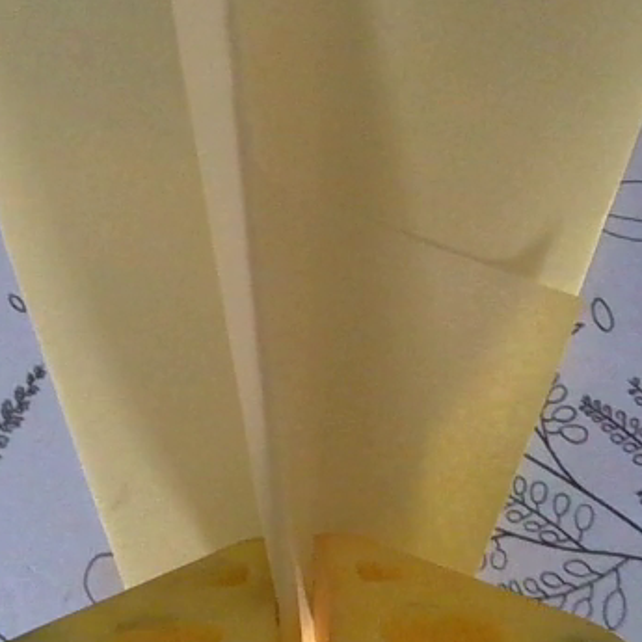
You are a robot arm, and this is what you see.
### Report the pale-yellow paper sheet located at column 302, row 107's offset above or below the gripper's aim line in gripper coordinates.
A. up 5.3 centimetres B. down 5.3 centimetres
A

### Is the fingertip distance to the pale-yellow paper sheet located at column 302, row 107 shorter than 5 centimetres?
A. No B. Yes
A

